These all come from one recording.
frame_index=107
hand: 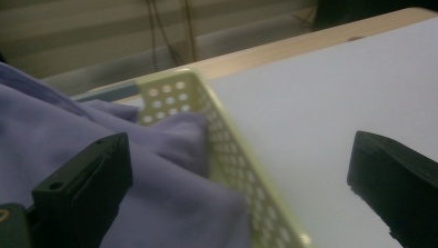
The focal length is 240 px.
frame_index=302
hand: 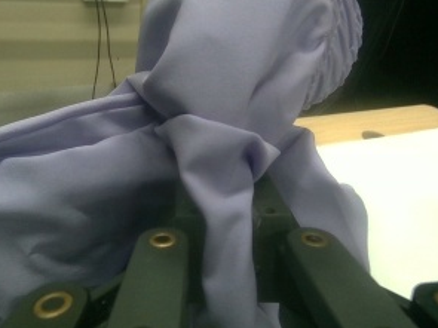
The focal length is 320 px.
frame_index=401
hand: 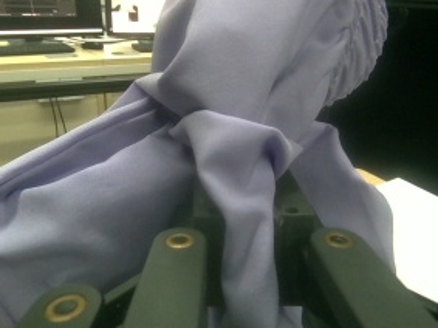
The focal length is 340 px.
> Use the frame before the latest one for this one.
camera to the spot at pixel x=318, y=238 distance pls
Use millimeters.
75
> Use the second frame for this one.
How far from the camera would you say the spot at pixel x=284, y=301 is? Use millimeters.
78
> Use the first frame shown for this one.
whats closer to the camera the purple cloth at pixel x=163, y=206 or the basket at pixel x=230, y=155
purple cloth
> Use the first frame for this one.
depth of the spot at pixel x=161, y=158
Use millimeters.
182
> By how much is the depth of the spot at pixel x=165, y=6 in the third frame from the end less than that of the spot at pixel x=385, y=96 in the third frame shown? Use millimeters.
241
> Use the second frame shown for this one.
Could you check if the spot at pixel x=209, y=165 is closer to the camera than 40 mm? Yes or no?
No.
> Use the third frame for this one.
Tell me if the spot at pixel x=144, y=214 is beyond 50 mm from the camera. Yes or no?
Yes.
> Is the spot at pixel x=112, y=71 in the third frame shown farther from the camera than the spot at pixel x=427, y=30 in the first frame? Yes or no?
Yes.
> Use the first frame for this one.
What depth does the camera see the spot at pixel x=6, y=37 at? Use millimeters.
1042
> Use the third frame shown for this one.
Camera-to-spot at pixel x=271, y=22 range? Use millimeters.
95
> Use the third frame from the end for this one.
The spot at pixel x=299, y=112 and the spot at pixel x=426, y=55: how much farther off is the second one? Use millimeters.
82
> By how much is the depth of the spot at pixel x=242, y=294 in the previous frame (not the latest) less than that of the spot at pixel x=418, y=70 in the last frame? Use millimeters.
1278
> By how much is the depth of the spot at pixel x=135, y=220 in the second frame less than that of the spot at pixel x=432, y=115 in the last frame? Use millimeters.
1246
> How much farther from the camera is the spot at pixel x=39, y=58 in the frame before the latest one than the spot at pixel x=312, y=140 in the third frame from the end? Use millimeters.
845
